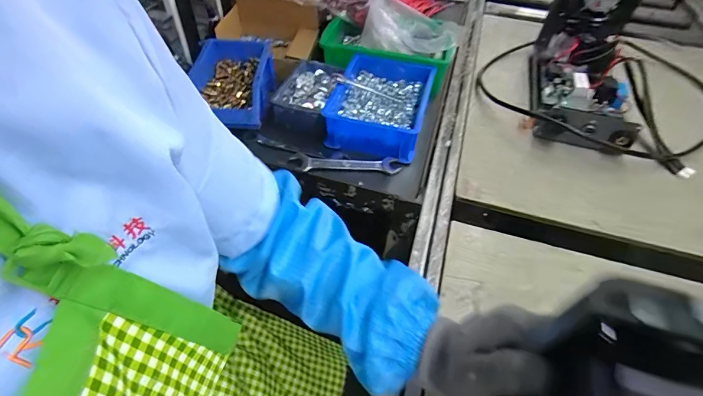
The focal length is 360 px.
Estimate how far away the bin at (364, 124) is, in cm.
60.9
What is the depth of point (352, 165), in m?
0.54
